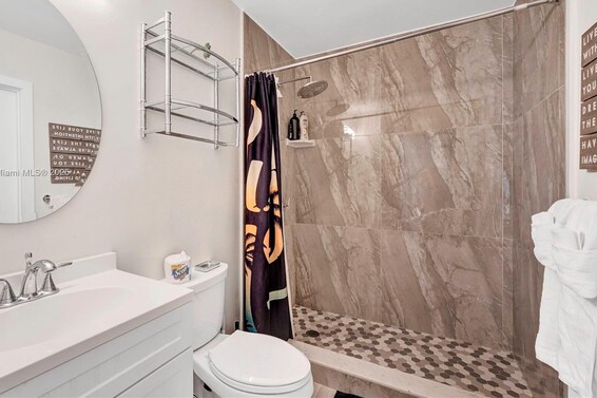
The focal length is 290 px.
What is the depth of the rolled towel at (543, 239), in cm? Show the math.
Opposite edges: (542, 211), (542, 266)
Real span: about 19.3 cm
Apparent span = 266 - 211 = 55 px
Distance = focal length * real span / apparent span = 290 * 19.3 / 55 = 101.8 cm
